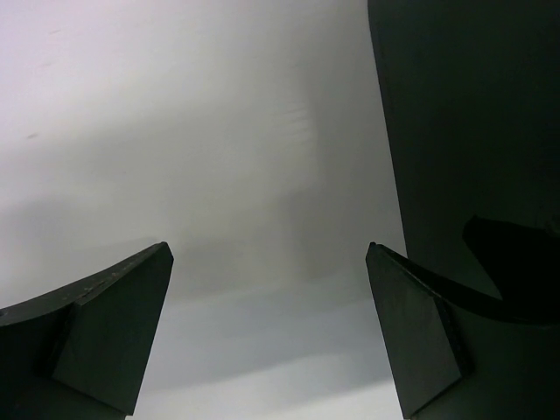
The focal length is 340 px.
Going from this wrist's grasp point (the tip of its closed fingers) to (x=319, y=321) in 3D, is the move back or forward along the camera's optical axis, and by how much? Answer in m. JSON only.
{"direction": "forward", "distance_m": 0.026}

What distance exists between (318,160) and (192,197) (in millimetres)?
60

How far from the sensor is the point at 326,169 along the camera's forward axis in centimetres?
16.0

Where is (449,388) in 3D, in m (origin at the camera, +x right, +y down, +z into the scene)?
(0.039, 0.042, 0.079)

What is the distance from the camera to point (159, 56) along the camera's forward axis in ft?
0.477

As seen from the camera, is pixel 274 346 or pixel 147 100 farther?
pixel 274 346

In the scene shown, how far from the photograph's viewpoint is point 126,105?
149mm

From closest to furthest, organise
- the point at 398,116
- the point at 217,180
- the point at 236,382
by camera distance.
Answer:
the point at 398,116 < the point at 217,180 < the point at 236,382

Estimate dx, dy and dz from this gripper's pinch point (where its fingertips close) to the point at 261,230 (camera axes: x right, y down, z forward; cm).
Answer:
(-0.4, -0.9, 1.4)

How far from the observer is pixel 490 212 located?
9.2 cm

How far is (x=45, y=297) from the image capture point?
0.089 m

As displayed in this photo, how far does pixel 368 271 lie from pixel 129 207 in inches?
4.50

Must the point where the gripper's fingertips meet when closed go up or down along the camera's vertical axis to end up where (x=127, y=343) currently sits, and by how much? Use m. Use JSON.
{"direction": "down", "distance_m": 0.024}

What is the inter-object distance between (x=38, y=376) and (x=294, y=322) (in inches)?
4.75

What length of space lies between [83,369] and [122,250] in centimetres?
8.3

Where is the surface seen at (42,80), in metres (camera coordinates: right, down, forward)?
(-0.103, -0.056, 0.145)

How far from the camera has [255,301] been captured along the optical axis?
171 millimetres

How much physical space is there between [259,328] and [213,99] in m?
0.113

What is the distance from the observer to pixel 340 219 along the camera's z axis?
6.48 inches

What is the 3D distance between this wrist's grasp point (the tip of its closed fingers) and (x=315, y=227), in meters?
0.029

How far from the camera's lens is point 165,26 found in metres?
0.143

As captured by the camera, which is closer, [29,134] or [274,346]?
[29,134]

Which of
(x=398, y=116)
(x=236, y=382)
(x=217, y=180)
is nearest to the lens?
(x=398, y=116)

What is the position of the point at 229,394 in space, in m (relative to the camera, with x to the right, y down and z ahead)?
(-0.028, 0.097, 0.181)

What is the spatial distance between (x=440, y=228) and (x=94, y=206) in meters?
0.148

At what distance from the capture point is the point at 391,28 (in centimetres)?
12.6
